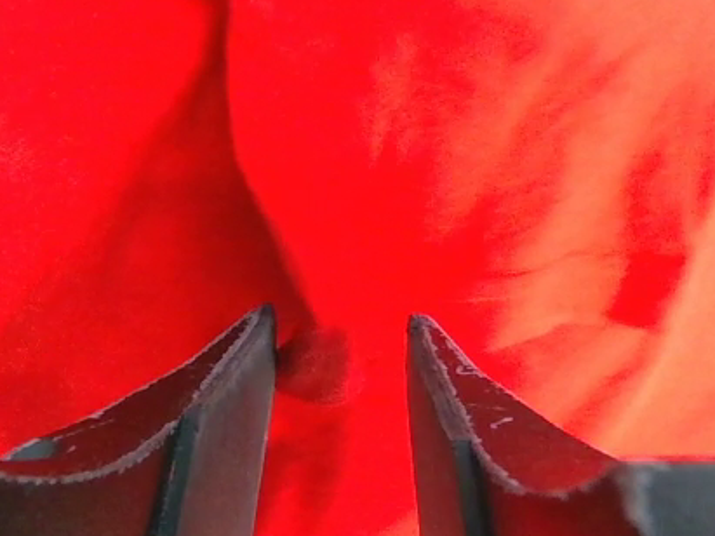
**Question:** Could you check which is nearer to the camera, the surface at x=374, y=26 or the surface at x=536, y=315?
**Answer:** Of the surface at x=374, y=26 and the surface at x=536, y=315, nearest the camera position is the surface at x=374, y=26.

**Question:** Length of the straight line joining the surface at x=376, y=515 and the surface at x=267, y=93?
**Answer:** The segment joining the surface at x=376, y=515 and the surface at x=267, y=93 has a length of 4.5 inches.

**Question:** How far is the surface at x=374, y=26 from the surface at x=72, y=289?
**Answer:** Straight-line distance, the surface at x=374, y=26 to the surface at x=72, y=289: 3.4 inches.

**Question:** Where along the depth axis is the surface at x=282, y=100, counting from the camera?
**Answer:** The surface at x=282, y=100 sits 5.7 inches from the camera.

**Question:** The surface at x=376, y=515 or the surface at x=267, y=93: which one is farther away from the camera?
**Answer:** Of the surface at x=376, y=515 and the surface at x=267, y=93, the more remote from the camera is the surface at x=376, y=515.

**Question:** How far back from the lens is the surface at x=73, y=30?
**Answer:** The surface at x=73, y=30 has a depth from the camera of 5.0 inches.

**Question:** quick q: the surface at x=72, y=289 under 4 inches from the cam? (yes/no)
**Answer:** no

